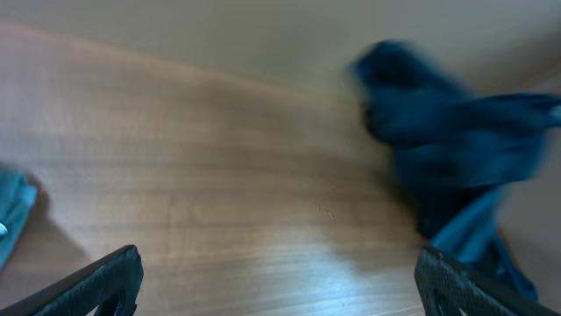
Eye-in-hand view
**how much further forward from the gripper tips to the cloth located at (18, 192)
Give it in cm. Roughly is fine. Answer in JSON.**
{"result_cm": 20}

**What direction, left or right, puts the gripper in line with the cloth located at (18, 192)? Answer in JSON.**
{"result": "left"}

